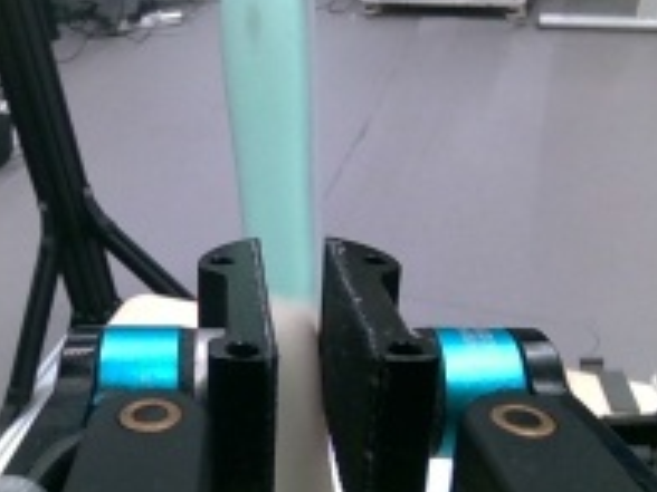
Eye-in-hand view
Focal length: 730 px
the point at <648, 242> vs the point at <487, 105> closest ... the point at <648, 242>
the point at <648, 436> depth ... 0.44 m
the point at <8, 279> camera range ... 1.76 m
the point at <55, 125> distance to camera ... 1.29 m
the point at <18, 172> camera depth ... 2.21 m
